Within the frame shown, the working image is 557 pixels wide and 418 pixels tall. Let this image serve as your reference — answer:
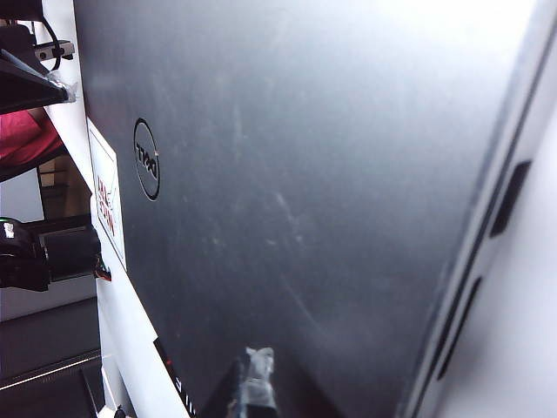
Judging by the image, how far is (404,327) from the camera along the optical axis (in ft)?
0.254

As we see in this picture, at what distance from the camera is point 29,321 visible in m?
1.120

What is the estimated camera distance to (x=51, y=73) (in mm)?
297

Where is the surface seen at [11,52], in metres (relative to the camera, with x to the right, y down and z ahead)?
(-0.201, -0.114, 0.291)

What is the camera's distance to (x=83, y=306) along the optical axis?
1197 mm

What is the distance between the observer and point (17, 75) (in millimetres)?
280

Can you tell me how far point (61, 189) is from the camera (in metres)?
2.172

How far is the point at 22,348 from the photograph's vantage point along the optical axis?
106.3 cm

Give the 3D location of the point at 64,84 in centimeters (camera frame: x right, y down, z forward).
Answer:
(-16.1, -9.1, 29.3)

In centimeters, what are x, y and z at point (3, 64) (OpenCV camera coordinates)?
(-19.7, -10.1, 27.7)

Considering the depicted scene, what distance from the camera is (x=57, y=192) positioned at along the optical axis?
216.7 cm

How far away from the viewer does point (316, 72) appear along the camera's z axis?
86 millimetres
